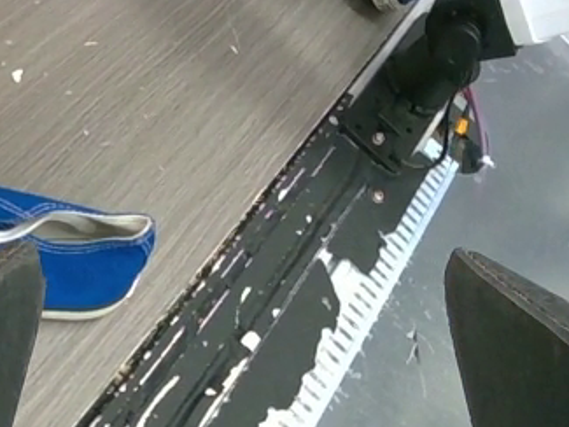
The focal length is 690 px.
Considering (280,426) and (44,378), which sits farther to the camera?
(280,426)

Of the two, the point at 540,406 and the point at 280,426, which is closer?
the point at 540,406

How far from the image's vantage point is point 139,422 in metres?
0.437

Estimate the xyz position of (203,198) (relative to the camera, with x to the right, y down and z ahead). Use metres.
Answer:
(-0.061, -0.011, 0.516)

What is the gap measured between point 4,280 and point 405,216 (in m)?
0.507

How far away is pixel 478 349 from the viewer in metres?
0.132

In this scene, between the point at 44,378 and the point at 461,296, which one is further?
the point at 44,378

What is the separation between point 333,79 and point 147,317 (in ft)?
0.935

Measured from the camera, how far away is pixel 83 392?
1.401ft

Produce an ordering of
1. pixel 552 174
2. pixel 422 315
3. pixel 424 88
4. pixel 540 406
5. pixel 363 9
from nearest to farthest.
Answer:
pixel 540 406 < pixel 422 315 < pixel 424 88 < pixel 363 9 < pixel 552 174

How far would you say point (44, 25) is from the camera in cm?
50.1

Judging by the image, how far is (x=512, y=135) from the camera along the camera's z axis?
0.712 m

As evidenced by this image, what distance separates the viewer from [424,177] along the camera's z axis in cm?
63.2

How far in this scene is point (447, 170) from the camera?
65.0cm

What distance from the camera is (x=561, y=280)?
668 mm

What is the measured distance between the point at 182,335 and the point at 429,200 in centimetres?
26.9

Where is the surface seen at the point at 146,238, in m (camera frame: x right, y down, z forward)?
(-0.082, 0.015, 0.404)

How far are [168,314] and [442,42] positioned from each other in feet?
0.987

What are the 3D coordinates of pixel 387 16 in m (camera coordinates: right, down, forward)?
(0.104, -0.199, 0.690)

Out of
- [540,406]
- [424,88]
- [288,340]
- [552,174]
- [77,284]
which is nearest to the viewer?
[540,406]

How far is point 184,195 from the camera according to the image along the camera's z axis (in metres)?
0.510

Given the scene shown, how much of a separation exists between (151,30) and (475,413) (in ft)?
1.554

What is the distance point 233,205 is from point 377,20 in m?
0.276
